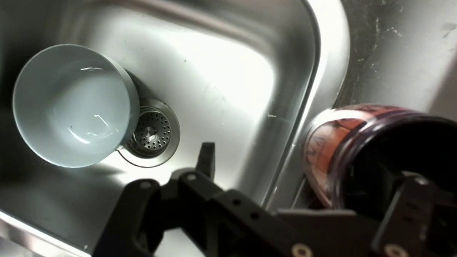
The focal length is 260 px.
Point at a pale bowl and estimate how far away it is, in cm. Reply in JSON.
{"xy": [71, 107], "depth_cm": 44.2}
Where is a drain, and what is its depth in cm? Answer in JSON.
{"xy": [151, 132], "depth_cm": 44.0}
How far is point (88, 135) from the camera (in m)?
0.445
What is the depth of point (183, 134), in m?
0.433
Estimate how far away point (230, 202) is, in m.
0.092
